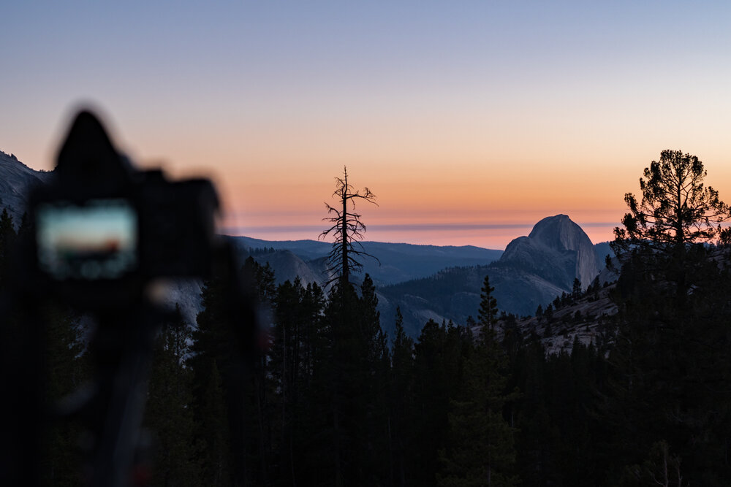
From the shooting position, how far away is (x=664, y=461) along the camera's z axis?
1816 centimetres

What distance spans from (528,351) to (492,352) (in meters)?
51.3

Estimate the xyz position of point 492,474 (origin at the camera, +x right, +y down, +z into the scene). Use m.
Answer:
(6.48, 11.80, 29.34)

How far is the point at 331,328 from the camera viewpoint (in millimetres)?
41844

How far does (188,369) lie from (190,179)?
3370cm

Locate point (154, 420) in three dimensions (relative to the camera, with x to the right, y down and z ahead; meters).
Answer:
(-9.17, 7.69, 24.98)

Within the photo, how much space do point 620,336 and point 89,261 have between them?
31.6 meters

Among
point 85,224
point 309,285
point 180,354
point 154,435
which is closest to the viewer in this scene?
point 85,224

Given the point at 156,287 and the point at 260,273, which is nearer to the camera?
the point at 156,287

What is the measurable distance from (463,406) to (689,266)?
1299cm

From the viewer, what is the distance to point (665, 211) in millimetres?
24859

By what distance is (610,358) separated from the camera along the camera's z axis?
3005 cm

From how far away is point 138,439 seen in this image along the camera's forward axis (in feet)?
4.96

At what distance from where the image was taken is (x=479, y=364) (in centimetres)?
3019

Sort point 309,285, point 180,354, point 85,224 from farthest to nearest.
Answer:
point 309,285, point 180,354, point 85,224

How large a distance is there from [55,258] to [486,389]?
98.8ft

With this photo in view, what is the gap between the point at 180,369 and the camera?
30781mm

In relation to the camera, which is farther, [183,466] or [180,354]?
[180,354]

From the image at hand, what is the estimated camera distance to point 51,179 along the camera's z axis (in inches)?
58.2

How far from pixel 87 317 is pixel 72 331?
31257mm

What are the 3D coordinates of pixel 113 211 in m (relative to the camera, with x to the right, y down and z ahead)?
(-0.65, -0.08, 1.49)

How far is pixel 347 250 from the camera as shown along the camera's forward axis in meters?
35.2

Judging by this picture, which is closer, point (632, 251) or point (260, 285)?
point (632, 251)
